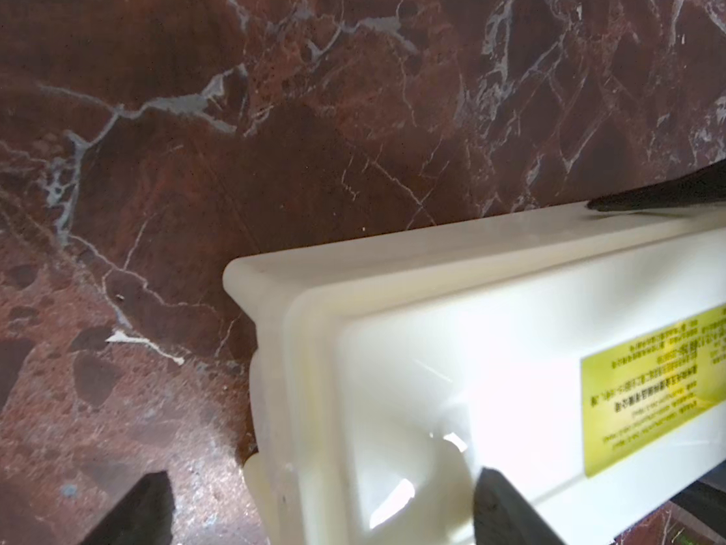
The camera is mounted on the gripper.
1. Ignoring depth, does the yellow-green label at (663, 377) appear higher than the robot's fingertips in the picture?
yes
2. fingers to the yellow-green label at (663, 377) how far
10.4 cm
